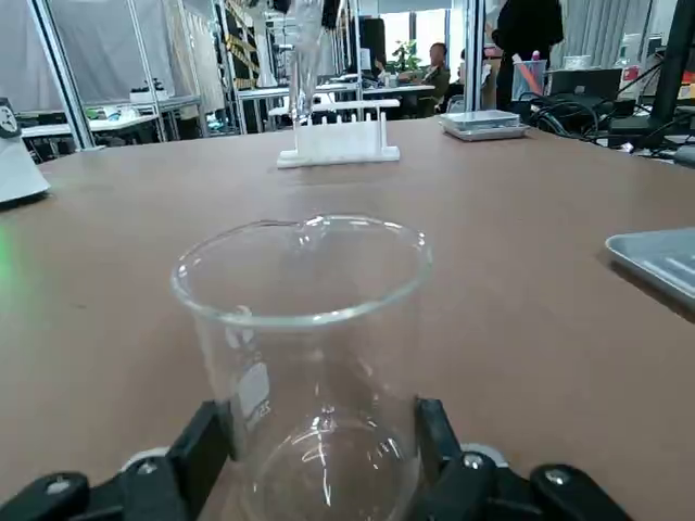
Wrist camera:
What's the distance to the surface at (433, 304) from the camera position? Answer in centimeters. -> 28.3 cm
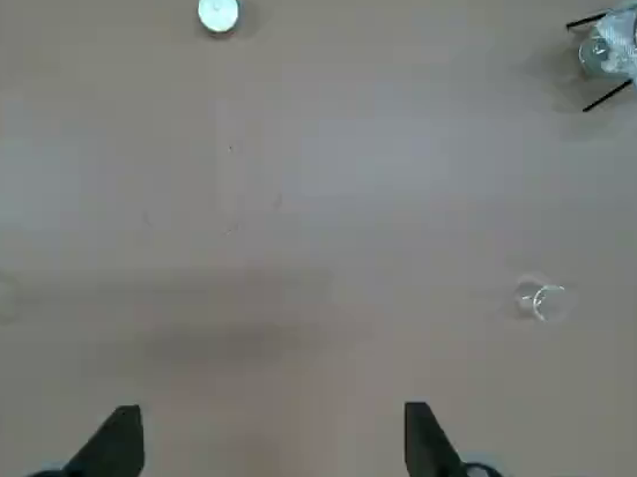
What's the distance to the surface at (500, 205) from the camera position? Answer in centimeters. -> 64.4 cm
